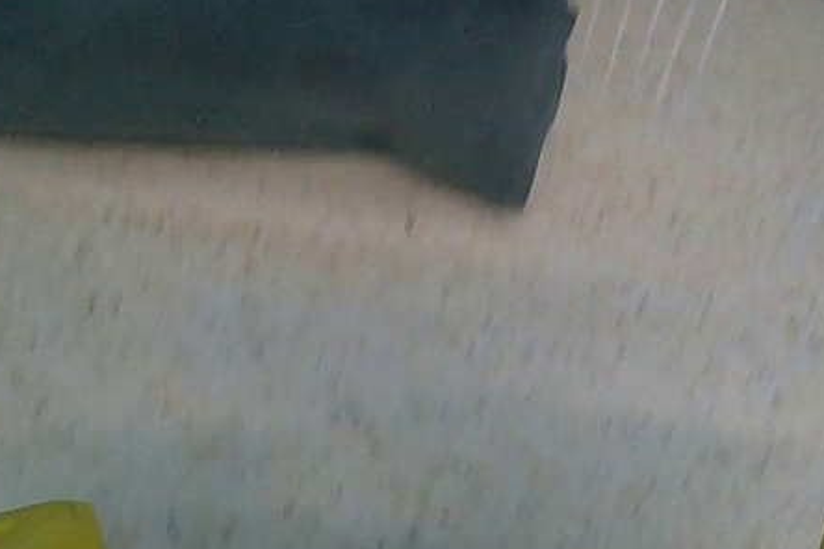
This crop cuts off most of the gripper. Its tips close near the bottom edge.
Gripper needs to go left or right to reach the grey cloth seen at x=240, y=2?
Left for the grey cloth seen at x=240, y=2.
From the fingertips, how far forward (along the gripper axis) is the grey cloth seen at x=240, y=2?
21 centimeters in the pointing direction.
